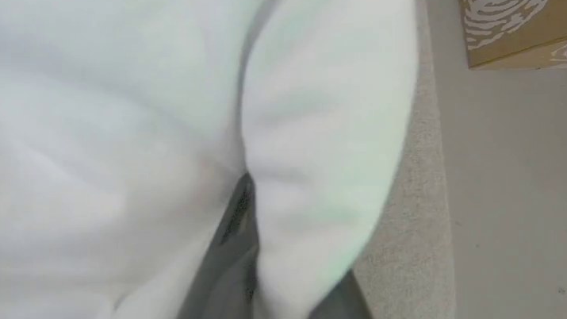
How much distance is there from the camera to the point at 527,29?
0.572 metres

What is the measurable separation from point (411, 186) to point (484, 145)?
55.4cm

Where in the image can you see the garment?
(87, 86)

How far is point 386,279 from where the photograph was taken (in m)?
0.168

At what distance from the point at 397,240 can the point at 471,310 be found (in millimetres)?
536

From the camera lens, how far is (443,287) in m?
0.186

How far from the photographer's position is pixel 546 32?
0.548 metres

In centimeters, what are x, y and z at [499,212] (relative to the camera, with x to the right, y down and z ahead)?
(35.7, 8.7, 65.7)

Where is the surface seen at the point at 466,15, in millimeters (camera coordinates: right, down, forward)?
(318, -250, 668)

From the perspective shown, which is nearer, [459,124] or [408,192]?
[408,192]

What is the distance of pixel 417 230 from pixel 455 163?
502 millimetres

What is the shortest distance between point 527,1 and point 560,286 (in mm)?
483

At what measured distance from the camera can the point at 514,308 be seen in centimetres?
65.0

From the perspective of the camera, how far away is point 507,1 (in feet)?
1.949

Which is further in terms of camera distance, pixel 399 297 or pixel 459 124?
pixel 459 124

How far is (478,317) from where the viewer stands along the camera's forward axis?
0.620 m

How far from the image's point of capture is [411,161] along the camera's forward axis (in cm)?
18.1
